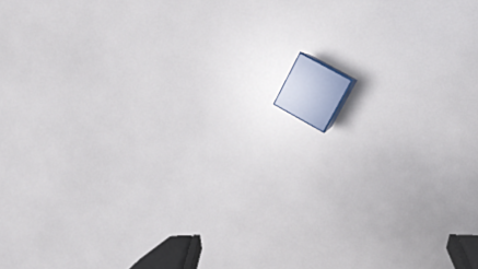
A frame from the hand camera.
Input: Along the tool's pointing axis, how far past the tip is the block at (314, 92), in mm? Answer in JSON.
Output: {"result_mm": 119}
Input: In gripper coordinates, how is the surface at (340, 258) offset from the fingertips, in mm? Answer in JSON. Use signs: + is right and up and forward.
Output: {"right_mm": 21, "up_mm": -121, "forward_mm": 103}
